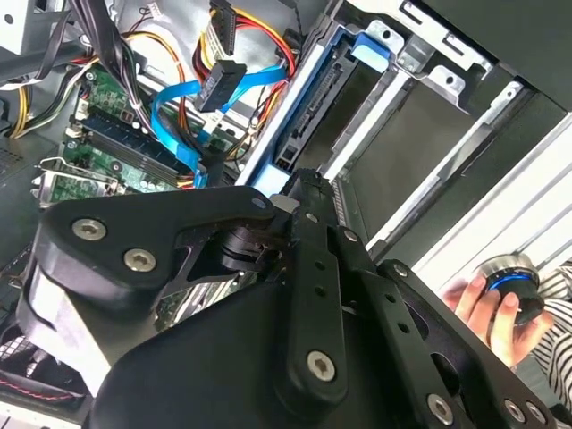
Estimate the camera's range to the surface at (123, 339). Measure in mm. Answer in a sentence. I'd estimate 65 mm.
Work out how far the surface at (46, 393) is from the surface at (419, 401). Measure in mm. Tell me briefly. Approximately 343 mm.
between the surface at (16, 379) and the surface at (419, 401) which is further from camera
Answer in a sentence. I'd go with the surface at (16, 379).
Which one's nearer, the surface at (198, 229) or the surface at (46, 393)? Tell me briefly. The surface at (198, 229), I think.
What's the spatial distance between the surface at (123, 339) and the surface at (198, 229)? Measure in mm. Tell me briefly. Roughly 33 mm in a straight line.
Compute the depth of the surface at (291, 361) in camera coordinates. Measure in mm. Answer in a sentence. I'd say 60 mm.
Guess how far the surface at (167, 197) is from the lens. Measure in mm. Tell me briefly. Looks like 91 mm.
